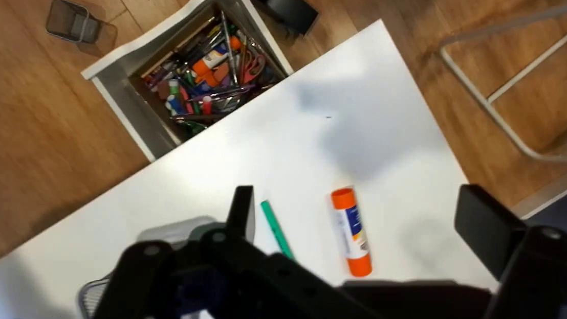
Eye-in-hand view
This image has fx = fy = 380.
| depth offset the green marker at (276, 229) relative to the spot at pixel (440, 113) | -0.754 m |
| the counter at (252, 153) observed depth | 0.445 m |
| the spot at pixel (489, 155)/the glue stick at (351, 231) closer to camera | the glue stick at (351, 231) |
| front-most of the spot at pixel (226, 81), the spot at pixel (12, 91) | the spot at pixel (226, 81) |
